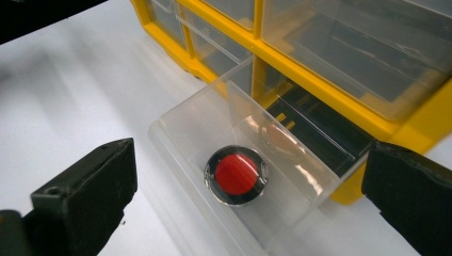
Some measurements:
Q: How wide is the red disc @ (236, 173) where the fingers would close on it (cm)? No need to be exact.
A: 4 centimetres.
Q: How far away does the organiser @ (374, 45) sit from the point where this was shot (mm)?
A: 122 millimetres.
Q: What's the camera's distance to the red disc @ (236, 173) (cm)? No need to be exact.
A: 22 centimetres.
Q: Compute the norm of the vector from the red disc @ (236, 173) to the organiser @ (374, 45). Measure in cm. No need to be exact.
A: 15 centimetres.
